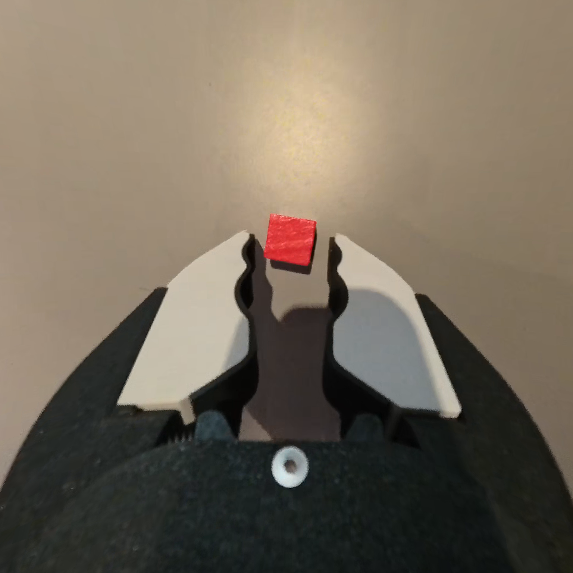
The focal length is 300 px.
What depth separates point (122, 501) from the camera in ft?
0.160

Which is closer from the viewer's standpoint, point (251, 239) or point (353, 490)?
point (353, 490)

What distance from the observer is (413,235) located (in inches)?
5.68

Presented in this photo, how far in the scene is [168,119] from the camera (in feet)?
0.471

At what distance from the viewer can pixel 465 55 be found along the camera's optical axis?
0.128 metres

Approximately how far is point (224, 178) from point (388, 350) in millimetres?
115

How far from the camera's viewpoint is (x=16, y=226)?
0.159 m

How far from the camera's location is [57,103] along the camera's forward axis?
146 millimetres

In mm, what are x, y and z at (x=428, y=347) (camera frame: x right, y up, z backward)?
(36, -15, -77)

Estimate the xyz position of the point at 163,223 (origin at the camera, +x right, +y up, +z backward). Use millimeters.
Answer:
(-63, 34, -153)

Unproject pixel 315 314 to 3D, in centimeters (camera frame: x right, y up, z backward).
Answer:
(1.4, -1.3, -15.5)

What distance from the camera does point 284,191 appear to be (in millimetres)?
145

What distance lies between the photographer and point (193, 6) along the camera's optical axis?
133mm

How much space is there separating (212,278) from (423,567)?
0.080 metres

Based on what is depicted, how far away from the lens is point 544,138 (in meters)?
0.132

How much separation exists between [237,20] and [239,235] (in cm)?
10.8

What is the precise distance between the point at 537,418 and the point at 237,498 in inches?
6.80

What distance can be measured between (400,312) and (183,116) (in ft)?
0.449

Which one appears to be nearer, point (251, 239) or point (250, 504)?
point (250, 504)

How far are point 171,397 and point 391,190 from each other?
0.127 metres
